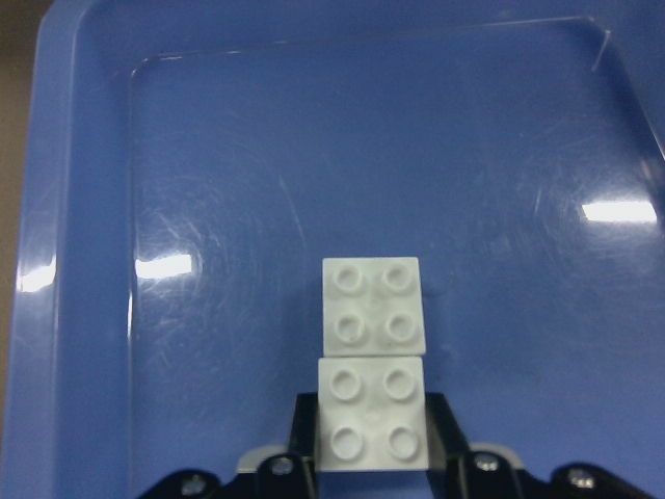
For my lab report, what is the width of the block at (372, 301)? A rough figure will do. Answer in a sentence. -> The block at (372, 301) has a width of 3 cm.
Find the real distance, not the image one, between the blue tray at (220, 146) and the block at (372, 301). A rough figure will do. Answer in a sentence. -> The blue tray at (220, 146) and the block at (372, 301) are 9 cm apart.
